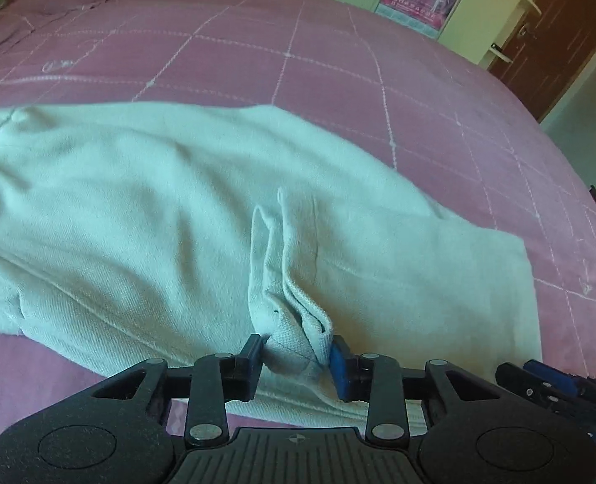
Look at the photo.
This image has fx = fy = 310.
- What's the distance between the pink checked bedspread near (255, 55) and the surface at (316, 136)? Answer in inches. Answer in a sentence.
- The Euclidean distance from the pink checked bedspread near (255, 55) to the surface at (316, 136) measures 8.6 inches.
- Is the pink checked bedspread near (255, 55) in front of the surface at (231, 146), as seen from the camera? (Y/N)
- N
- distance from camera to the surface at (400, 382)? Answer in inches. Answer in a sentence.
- The camera sees the surface at (400, 382) at a depth of 3.2 inches.
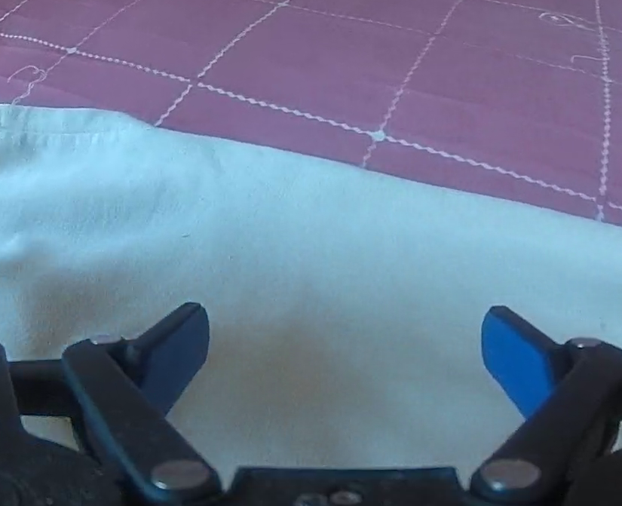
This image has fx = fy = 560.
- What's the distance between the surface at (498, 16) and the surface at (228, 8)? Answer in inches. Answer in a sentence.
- The Euclidean distance from the surface at (498, 16) to the surface at (228, 8) measures 10.3 inches.
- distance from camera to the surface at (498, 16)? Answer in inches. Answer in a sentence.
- The camera sees the surface at (498, 16) at a depth of 19.2 inches.
